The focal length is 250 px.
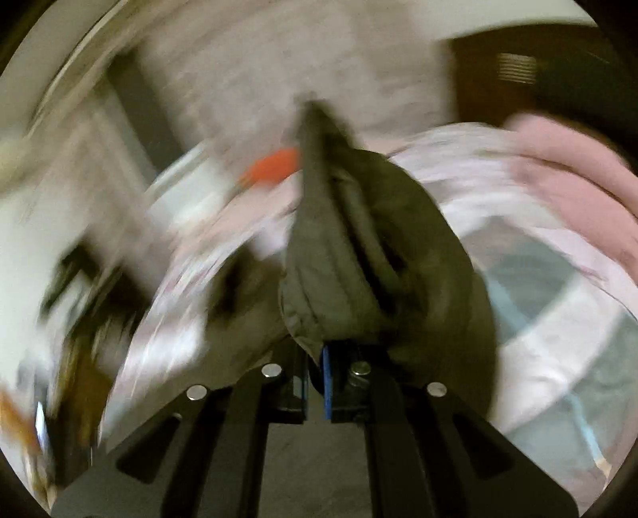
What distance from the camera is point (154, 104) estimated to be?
110.9cm

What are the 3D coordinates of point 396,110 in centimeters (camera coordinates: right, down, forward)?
(49.8, -92.4, 125.3)

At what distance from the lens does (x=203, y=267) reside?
102.5cm

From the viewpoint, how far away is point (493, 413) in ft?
0.703

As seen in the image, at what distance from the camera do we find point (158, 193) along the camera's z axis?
4.742ft

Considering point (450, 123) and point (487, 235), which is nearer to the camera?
point (487, 235)

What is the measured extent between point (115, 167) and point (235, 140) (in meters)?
0.946

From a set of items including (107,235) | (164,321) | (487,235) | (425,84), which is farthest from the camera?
(107,235)

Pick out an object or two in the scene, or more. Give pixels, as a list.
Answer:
- pink blanket [558,167]
- jacket [359,259]

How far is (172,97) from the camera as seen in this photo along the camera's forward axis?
107.0cm

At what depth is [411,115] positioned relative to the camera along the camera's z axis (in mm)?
1264

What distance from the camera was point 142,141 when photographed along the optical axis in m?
1.264

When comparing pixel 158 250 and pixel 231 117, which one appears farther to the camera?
pixel 158 250

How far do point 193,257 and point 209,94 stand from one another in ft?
3.177

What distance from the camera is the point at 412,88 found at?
117.0cm

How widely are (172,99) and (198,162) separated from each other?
1.574 ft

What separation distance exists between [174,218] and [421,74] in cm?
176.0

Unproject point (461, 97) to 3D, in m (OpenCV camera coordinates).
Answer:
(0.859, -0.953, 1.010)
